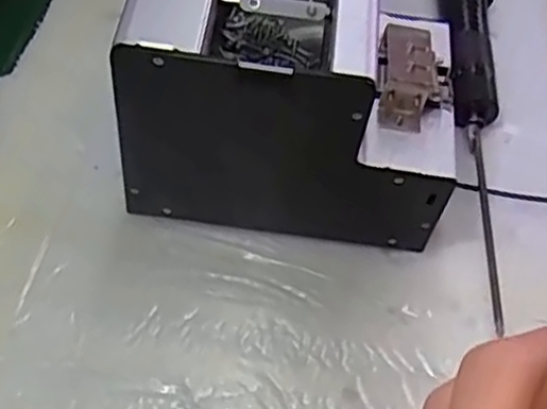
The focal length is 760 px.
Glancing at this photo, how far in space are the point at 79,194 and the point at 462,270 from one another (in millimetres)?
237

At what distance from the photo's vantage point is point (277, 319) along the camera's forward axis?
0.429m

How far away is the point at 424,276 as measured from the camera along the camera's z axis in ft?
1.482

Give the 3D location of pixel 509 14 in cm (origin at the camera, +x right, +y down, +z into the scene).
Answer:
(18.3, -14.7, 57.9)

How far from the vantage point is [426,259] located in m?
0.457

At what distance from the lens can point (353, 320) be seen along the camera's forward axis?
1.423 ft

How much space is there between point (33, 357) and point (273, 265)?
142 millimetres

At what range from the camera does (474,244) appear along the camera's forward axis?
18.08 inches

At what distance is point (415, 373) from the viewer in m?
0.416

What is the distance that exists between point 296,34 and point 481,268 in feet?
0.587

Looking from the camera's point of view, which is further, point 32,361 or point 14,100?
point 14,100

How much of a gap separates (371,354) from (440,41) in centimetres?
19.1

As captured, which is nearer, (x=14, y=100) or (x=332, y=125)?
(x=332, y=125)

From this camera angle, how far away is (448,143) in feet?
1.346

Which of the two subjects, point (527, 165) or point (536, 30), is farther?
point (536, 30)

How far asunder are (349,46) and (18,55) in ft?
0.917

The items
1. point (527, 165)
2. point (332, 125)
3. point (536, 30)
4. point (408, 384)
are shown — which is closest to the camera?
point (332, 125)

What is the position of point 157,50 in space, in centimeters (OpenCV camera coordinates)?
(-5.3, -7.0, 34.2)

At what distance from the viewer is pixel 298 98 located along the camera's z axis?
0.358m

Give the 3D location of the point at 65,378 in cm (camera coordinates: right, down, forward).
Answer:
(-11.0, 9.2, 40.4)

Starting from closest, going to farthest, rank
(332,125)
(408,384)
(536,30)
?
(332,125), (408,384), (536,30)

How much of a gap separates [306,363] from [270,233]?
0.082 meters

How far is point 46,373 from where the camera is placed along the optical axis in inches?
15.95
